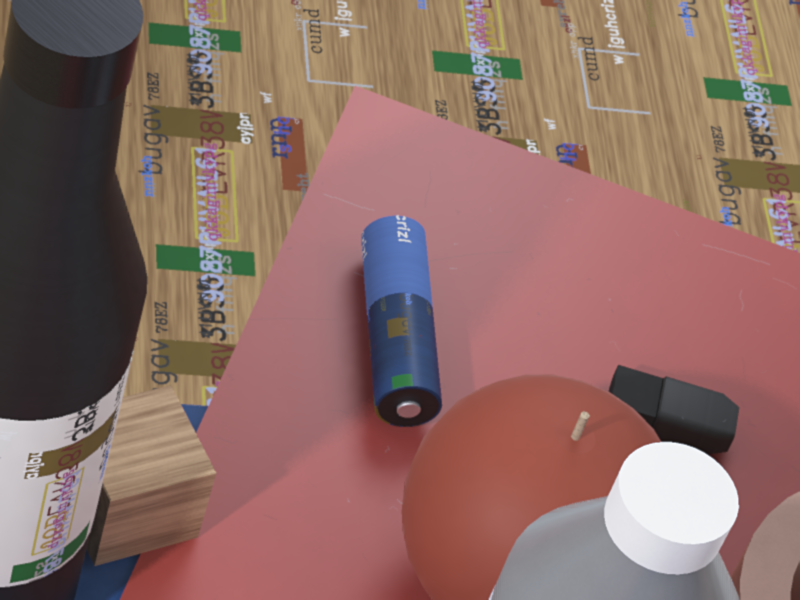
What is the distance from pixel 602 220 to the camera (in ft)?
3.142

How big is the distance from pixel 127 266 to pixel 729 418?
0.267 metres

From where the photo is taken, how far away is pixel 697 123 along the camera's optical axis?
1.942 m

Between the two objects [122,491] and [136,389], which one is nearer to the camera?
[122,491]

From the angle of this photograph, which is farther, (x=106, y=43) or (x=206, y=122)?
(x=206, y=122)

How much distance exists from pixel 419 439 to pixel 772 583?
0.417 ft

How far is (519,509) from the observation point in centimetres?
78.5

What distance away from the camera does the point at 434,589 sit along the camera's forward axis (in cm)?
80.9

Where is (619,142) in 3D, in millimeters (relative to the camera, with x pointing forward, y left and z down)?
(1913, -148, -106)

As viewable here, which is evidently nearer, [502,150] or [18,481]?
[18,481]

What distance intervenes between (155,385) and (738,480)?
836 mm

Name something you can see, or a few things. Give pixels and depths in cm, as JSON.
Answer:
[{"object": "block", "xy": [151, 480], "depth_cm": 80.6}, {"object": "battery", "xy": [400, 322], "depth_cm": 88.2}]

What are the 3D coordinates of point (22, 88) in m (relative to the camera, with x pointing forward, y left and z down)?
(0.646, 0.086, -0.048)

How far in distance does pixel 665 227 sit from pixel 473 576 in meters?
0.210

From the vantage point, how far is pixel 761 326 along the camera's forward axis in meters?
0.942

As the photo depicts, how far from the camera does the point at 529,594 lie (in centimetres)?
70.5

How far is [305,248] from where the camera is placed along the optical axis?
0.920m

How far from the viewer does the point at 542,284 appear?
3.061 ft
